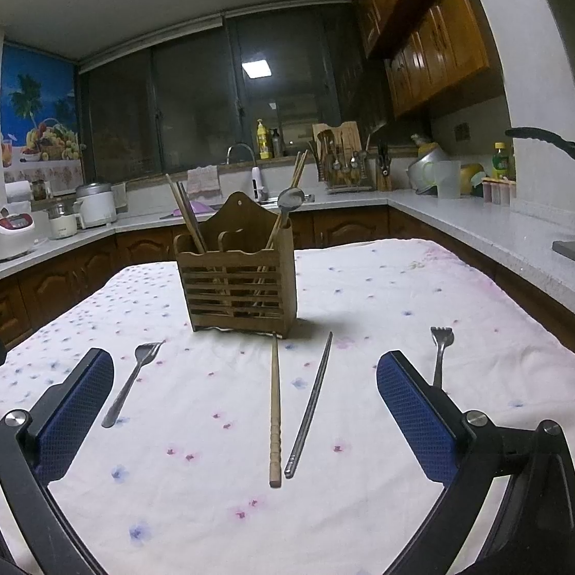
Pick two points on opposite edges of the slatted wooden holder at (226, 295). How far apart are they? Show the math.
Physical size ≈ 18.9 cm
Edges: (230, 196), (240, 330)
Apparent size = sqrt((240 - 230)^2 + (330 - 196)^2) = 134 px
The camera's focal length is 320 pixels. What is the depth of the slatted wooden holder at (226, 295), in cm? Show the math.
Depth = focal length * physical size / apparent size = 320 * 18.9 / 134 = 45.1 cm
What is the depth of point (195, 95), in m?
2.105
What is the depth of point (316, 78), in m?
1.886
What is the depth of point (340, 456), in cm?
19.7
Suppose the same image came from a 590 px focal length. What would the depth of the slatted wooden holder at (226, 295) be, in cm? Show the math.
Depth = focal length * physical size / apparent size = 590 * 18.9 / 134 = 83.2 cm
